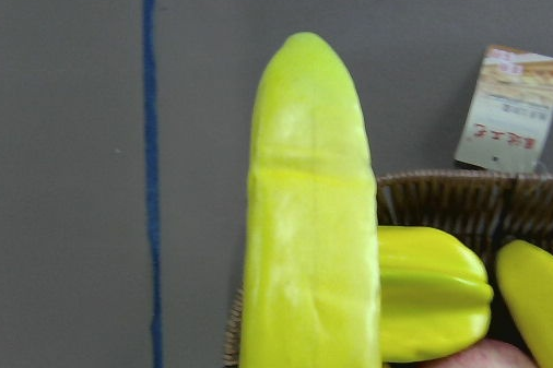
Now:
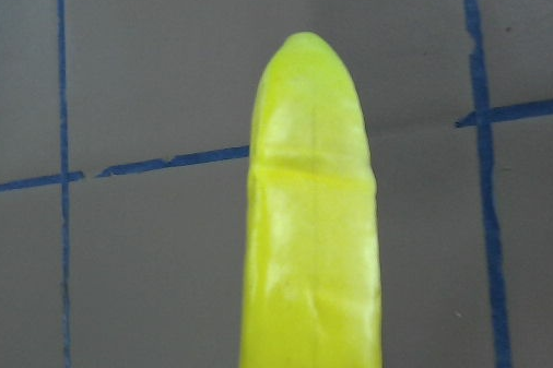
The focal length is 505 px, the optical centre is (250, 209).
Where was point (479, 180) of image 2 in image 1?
[141, 19]
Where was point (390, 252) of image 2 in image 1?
[63, 92]
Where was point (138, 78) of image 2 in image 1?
out of view
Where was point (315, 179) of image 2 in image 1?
moved
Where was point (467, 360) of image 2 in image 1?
[123, 193]
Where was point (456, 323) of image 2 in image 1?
[116, 159]
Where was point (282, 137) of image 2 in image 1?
moved
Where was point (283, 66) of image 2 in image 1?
moved
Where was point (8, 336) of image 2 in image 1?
out of view
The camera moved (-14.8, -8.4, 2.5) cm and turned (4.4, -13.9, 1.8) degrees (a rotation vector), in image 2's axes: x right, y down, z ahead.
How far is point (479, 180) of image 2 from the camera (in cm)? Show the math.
Same point in image 1: (141, 19)
Lens distortion: small
Corrected for the turn = (141, 19) rotated by (-4.4, 13.9, -1.8) degrees = (261, 67)
Shift in x = 261 - 479 = -218 px
Pixels from centre = 261 - 250 = 11 px
Depth = (focal length × move right - pixels from centre × move ahead) / shift = (505 × (-14.8) - 11 × 2.5) / (-218) = (-7474 - 27.5) / (-218) = -7501.5 / (-218) = 34.4 cm
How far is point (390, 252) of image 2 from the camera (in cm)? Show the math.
Same point in image 1: (63, 92)
Lens distortion: small
Corrected for the turn = (63, 92) rotated by (-4.4, 13.9, -1.8) degrees = (192, 141)
Shift in x = 192 - 390 = -198 px
Pixels from centre = 192 - 250 = -58 px
Depth = (focal length × move right - pixels from centre × move ahead) / shift = (505 × (-14.8) - (-58) × 2.5) / (-198) = (-7474 - (-145)) / (-198) = -7329 / (-198) = 37.0 cm
